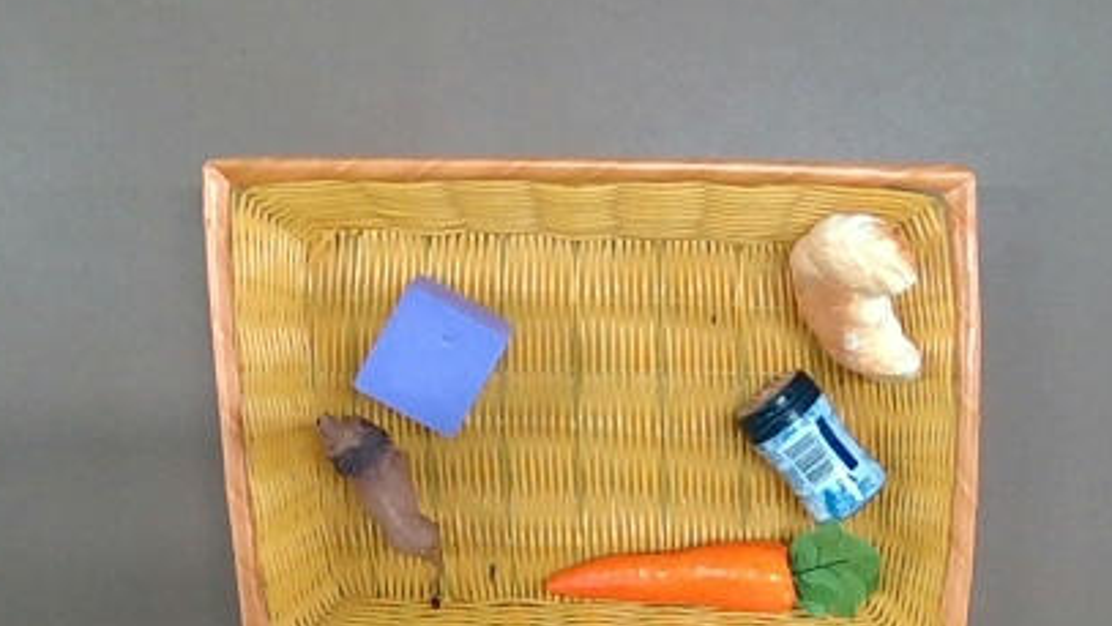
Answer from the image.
[INFO] the purple cube at (435, 356) breadth: 60 millimeters
[INFO] camera depth of the yellow wicker tray at (635, 274): 600 millimeters
[INFO] dist the yellow wicker tray at (635, 274) to the purple cube at (435, 356): 128 millimeters
[INFO] the purple cube at (435, 356) depth (from camera): 547 millimeters
